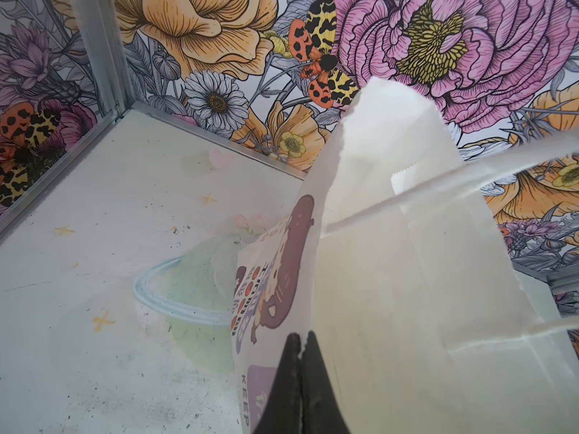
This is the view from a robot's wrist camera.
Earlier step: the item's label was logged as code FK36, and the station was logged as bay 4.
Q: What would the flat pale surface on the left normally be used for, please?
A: It is normally used for resting and working on objects.
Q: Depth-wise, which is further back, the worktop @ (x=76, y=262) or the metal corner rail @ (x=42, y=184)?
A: the metal corner rail
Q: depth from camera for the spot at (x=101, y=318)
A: ~32.8 cm
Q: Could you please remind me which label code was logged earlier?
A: FK36
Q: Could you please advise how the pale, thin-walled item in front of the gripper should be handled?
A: Grip it gently by an edge, as its thin sides could bend or tear.
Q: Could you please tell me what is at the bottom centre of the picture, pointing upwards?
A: Dark gripper fingertips
